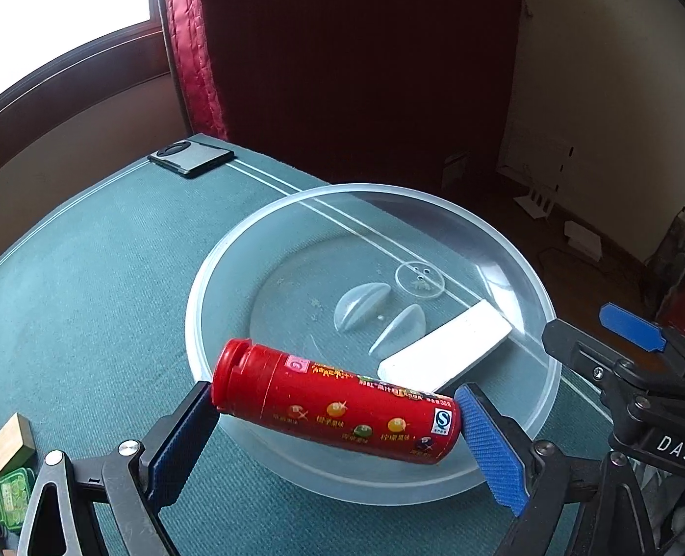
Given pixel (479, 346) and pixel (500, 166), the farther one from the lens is pixel (500, 166).
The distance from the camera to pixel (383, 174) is 771 mm.
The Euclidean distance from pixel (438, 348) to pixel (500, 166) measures 2001 mm.
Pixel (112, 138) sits 438 mm from the camera.
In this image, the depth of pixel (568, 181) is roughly 1405 mm.
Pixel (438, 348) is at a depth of 161 mm.
